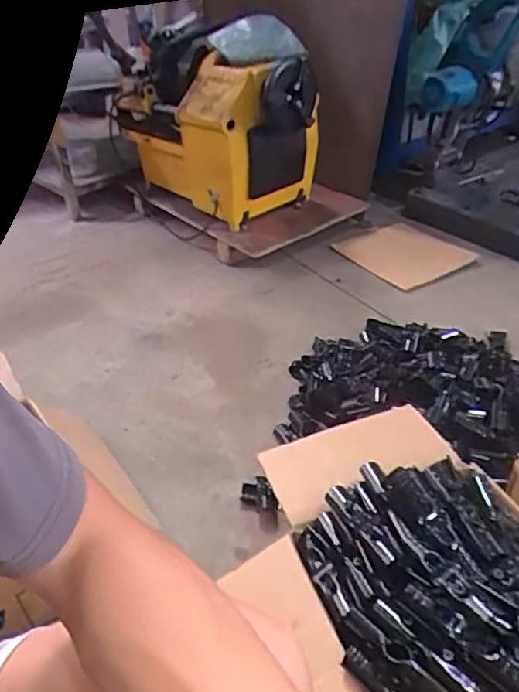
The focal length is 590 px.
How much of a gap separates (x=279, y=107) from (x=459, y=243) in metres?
0.602

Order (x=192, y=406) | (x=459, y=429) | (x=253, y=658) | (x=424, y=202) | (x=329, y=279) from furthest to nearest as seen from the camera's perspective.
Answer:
(x=424, y=202), (x=329, y=279), (x=192, y=406), (x=459, y=429), (x=253, y=658)

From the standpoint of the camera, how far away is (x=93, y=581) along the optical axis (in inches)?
12.99

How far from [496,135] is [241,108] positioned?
131.6cm

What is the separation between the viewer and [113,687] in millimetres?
307

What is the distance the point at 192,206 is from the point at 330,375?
72.7 cm

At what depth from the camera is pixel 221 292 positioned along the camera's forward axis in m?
1.455

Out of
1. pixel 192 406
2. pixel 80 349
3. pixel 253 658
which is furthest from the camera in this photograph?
pixel 80 349

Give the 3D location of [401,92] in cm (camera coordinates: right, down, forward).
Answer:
(43.1, -77.3, 178.0)

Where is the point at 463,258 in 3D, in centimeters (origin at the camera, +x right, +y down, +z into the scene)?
(49.1, -21.0, 141.3)

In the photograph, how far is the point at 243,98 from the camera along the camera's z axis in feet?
4.475

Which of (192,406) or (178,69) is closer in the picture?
(192,406)

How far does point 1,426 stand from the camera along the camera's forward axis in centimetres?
32.9

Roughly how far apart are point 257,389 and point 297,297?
0.316m

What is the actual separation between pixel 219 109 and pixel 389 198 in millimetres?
669

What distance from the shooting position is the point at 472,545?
65.9cm

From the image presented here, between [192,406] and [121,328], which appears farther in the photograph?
[121,328]

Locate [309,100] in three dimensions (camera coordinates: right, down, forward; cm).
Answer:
(12.3, -60.1, 142.3)

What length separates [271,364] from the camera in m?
1.229

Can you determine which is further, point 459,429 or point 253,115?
point 253,115

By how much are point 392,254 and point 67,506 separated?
1.283 meters

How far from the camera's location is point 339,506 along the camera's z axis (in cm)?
73.4

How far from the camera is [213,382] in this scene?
1.191 metres
